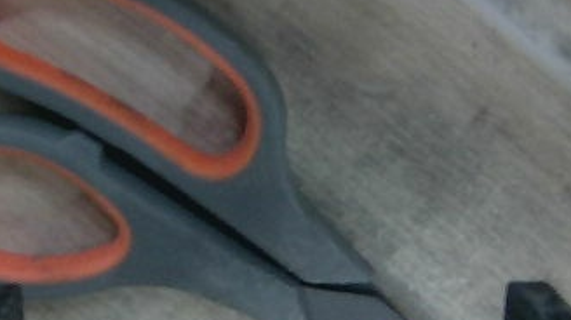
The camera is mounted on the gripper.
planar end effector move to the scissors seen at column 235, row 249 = 5mm left; 3mm up
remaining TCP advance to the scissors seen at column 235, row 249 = 14mm
